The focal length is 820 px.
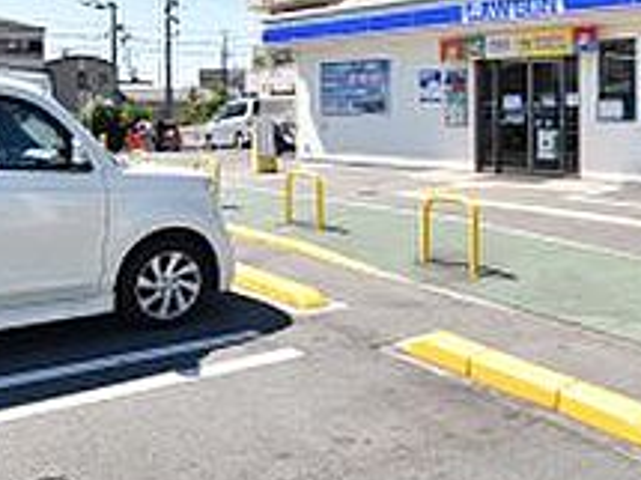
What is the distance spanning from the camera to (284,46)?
1992cm

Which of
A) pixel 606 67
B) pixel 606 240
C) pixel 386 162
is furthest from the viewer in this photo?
pixel 386 162

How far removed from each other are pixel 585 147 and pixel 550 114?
3.32 feet

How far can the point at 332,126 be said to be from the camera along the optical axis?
19.2m

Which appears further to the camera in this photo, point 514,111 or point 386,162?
point 386,162

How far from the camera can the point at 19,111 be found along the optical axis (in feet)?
18.0

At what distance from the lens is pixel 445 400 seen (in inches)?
180

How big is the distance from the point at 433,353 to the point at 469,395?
596 mm

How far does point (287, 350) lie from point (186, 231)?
1.18m

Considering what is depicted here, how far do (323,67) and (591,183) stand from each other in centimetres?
823

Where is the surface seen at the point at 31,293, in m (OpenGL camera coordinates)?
(-1.71, -0.28, -5.53)

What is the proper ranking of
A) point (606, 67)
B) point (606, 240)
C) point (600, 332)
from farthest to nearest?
point (606, 67), point (606, 240), point (600, 332)

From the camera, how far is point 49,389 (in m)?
5.04

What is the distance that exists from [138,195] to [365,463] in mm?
2680

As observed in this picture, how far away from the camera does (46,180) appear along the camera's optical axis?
5458 millimetres

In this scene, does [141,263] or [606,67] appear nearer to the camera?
[141,263]

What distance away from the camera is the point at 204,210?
238 inches

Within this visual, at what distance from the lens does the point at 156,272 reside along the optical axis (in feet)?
19.6

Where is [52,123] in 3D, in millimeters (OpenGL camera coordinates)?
(-1665, 775, -5574)

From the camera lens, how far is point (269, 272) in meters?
7.67

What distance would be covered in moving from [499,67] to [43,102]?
11.0 m

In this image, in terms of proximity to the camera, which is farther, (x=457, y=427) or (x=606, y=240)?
(x=606, y=240)

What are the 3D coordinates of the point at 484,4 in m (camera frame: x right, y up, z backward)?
(2.98, 4.29, -14.25)
